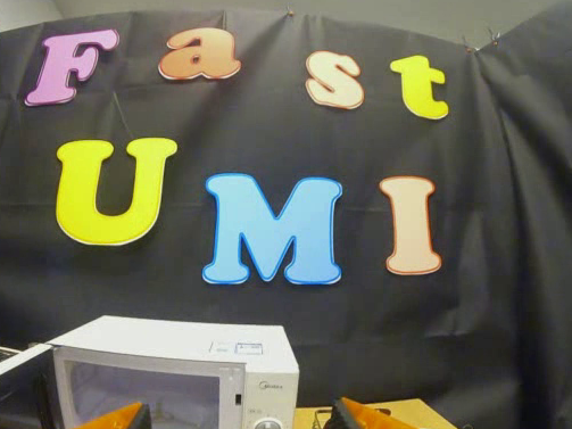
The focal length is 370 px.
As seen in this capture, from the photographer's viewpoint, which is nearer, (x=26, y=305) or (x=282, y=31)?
(x=26, y=305)

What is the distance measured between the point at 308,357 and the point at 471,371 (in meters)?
0.51

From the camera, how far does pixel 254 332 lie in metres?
0.72

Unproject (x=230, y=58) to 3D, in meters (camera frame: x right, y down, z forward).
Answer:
(-0.147, -0.521, 0.972)

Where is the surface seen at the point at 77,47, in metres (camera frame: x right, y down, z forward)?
(-0.602, -0.606, 0.874)

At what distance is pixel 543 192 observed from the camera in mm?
851

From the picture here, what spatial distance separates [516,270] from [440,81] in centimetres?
71.3

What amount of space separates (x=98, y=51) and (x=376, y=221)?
977 millimetres

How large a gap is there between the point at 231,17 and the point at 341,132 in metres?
0.56

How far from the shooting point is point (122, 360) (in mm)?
462

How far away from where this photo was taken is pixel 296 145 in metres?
0.95

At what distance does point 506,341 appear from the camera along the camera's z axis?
86.7 cm

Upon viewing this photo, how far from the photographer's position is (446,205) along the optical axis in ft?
3.25

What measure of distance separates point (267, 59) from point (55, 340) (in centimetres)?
97.1

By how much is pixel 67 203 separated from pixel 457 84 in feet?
4.16

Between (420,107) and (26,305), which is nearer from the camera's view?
(26,305)

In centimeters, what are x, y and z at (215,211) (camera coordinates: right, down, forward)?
(-17.1, -1.1, 87.8)

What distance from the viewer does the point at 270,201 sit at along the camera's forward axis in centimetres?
90.9

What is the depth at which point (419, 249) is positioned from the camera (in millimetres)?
951

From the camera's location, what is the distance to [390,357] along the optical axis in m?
0.88

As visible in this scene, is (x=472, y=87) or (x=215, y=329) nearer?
(x=215, y=329)
